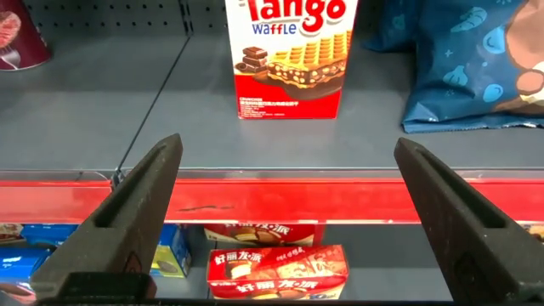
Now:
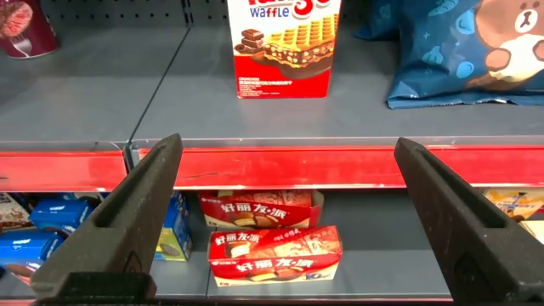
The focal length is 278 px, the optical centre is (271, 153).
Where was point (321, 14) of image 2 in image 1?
[332, 30]
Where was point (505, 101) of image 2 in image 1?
[534, 125]
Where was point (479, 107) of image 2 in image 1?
[507, 132]
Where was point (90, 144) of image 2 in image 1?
[74, 174]
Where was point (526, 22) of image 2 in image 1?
out of view
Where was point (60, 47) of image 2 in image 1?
[52, 58]
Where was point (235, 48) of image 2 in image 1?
[236, 66]
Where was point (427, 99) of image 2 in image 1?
[447, 123]
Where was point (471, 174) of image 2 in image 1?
hidden
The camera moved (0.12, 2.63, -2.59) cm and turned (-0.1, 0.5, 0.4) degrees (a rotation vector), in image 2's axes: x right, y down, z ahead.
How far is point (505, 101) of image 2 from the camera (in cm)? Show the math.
In image 1: (534, 125)
Lens distortion: small
Corrected for the turn = (534, 125) rotated by (0.1, -0.5, -0.4) degrees = (529, 123)
Shift in x = 529 - 505 = 24 px
Pixels from centre = 529 - 271 = 258 px
Depth = (focal length · move right - pixels from centre · move ahead) / shift = (278 · 0.12 - 258 · (-2.59)) / 24 = (33.36 - (-668.22)) / 24 = 701.58 / 24 = 29.2 cm
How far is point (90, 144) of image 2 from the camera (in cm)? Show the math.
In image 1: (74, 174)
Lens distortion: small
Corrected for the turn = (74, 174) rotated by (0.1, -0.5, -0.4) degrees = (71, 175)
Shift in y = 175 - 144 = 31 px
Pixels from centre = 175 - 153 = 22 px
Depth = (focal length · move down - pixels from centre · move ahead) / shift = (278 · 2.63 - 22 · (-2.59)) / 31 = (731.14 - (-56.98)) / 31 = 788.12 / 31 = 25.4 cm
